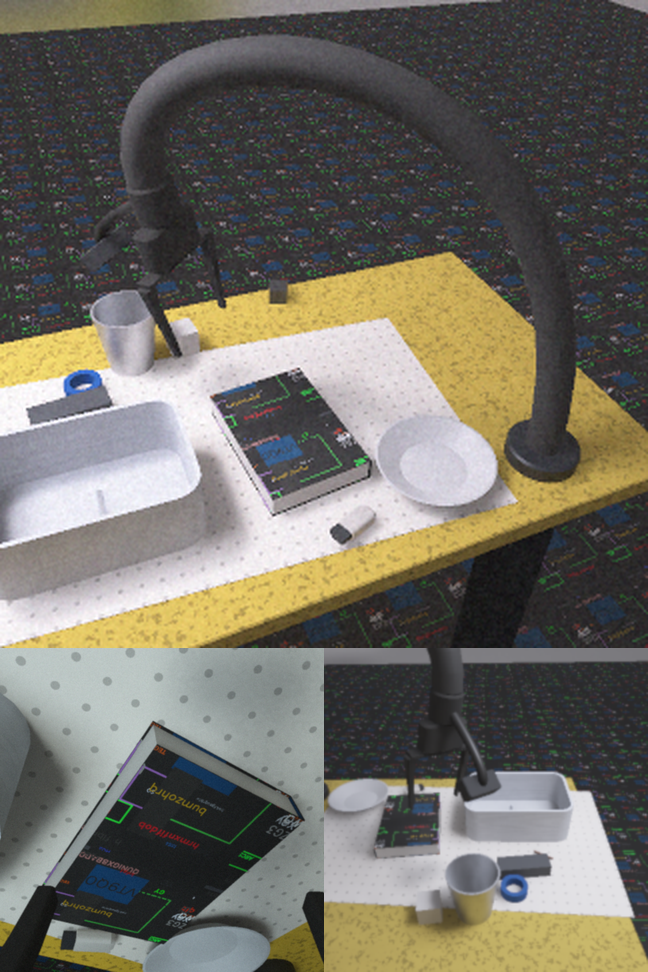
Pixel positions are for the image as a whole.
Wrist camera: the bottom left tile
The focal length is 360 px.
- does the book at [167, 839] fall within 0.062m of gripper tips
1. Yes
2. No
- 2
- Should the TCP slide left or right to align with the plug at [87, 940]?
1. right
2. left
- 2
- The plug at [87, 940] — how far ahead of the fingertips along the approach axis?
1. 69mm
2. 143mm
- 2
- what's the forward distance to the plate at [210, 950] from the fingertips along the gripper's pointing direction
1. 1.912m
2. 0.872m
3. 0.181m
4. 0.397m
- 3
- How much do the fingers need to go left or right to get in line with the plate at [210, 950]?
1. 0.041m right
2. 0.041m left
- 1
